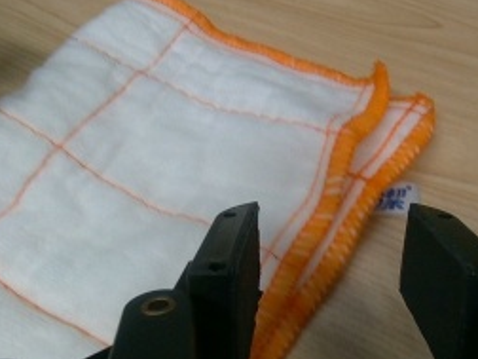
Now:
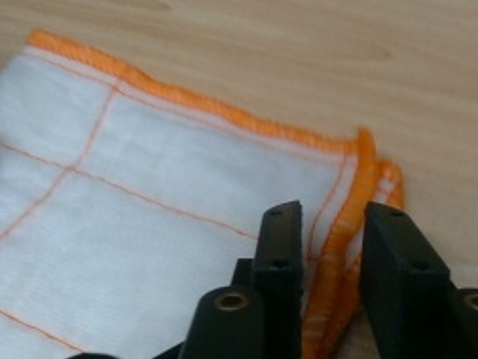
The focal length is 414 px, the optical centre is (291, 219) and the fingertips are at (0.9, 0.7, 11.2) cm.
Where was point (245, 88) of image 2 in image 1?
[312, 42]
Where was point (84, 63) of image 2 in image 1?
[165, 5]
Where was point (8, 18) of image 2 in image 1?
out of view
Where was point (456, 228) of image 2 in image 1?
out of view
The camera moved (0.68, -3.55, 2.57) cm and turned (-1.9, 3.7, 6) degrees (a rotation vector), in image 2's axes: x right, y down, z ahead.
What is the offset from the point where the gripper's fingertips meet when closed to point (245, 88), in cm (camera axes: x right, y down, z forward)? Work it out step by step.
Same point in image 1: (312, 42)
Lens distortion: small
Corrected for the turn = (312, 42) rotated by (1.9, -3.7, -6) degrees = (266, 26)
Parallax in y = 26 - 88 = -62 px
Pixels from centre = 26 - 219 = -193 px
Depth = (focal length * move down - pixels from centre * move ahead) / parallax = (414 * (-3.55) - (-193) * 2.57) / (-62) = (-1469.7 - (-496.01)) / (-62) = -973.69 / (-62) = 15.7 cm
Right of the camera = (x - centre x) * depth / focal length = (245 - 291) * 15.7 / 414 = -1.7 cm
Down from the camera = (y - centre y) * depth / focal length = (88 - 219) * 15.7 / 414 = -5.0 cm
Offset = (right, down, depth) - fingertips = (-1.7, -5.0, 15.7) - (0.9, 0.7, 11.2) = (-2.6, -5.7, 4.5) cm
Would the fingertips close on that exact spot? no
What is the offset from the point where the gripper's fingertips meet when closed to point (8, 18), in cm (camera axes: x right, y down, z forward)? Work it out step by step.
Same point in image 1: out of view, so can't triangulate
Estimated depth: about 18.3 cm
Right of the camera: about -12.7 cm
Down from the camera: about -9.0 cm
Offset = (right, down, depth) - fingertips = (-12.7, -9.0, 18.3) - (0.9, 0.7, 11.2) = (-13.6, -9.7, 7.1) cm
Would the fingertips close on that exact spot? no
